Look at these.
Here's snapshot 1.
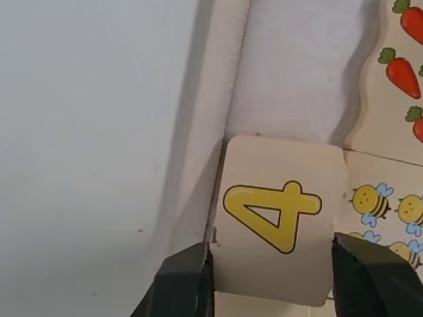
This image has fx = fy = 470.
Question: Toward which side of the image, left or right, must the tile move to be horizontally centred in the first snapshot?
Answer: Left

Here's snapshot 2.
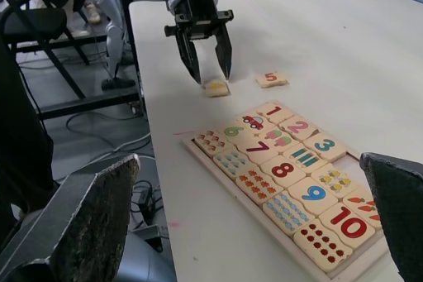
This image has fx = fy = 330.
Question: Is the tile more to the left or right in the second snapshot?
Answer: Right

